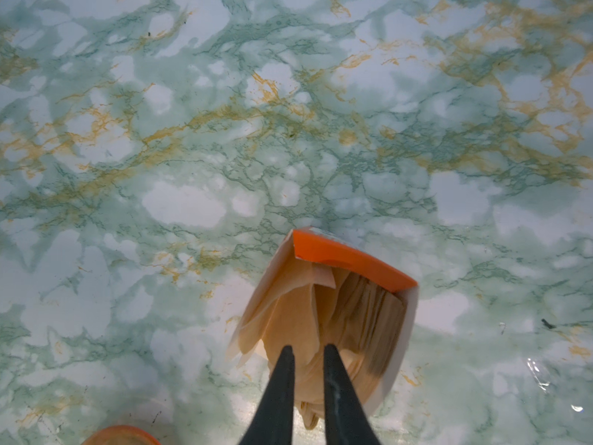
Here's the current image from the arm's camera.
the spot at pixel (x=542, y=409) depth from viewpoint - 17.5 centimetres
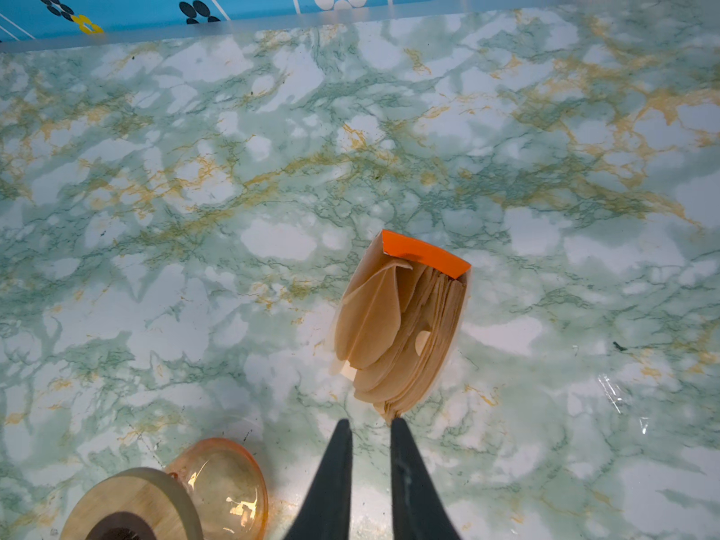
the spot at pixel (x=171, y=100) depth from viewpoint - 38.2 centimetres
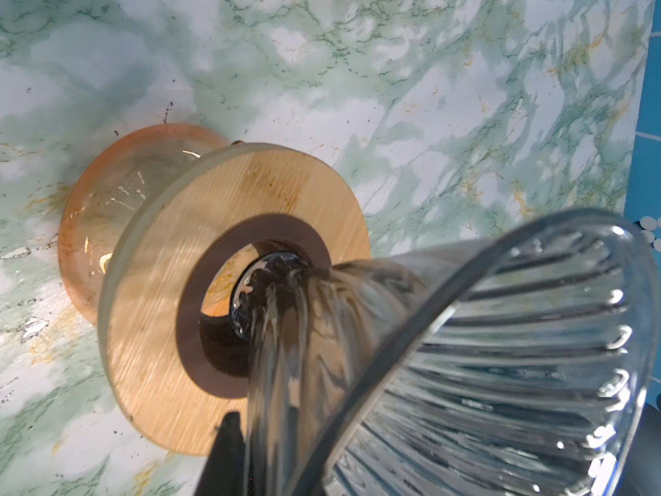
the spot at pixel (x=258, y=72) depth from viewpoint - 22.6 centimetres
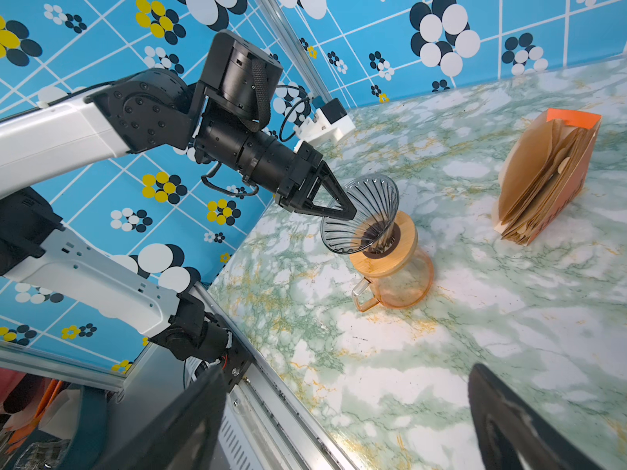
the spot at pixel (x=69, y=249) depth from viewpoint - 40.1 centimetres
